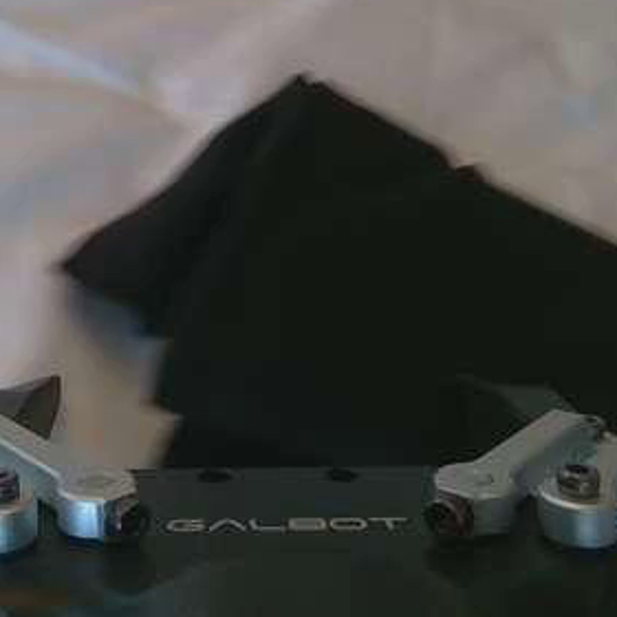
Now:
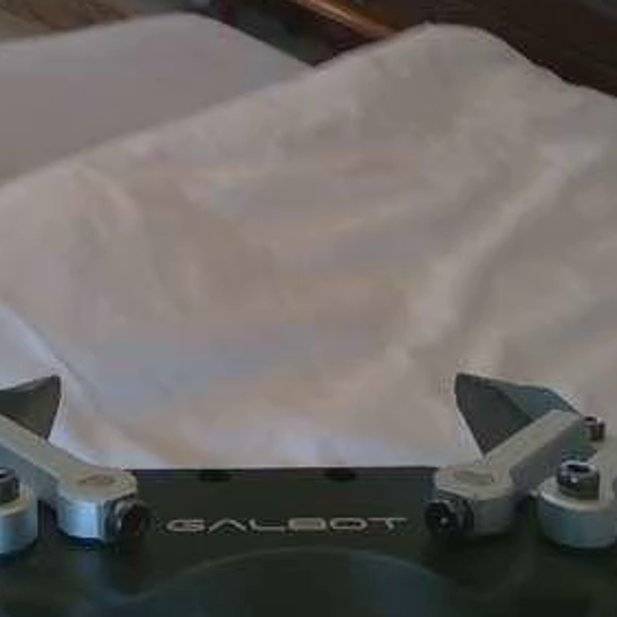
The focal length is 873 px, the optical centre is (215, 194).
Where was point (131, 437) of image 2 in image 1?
out of view
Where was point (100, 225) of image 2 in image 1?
out of view
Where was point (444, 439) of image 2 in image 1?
out of view
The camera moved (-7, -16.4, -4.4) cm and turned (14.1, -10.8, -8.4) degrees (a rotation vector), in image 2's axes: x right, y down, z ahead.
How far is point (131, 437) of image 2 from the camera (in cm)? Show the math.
In image 1: out of view, so can't triangulate
Depth ≈ 41.6 cm
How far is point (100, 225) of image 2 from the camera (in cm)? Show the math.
In image 1: out of view, so can't triangulate
Depth ≈ 52.6 cm
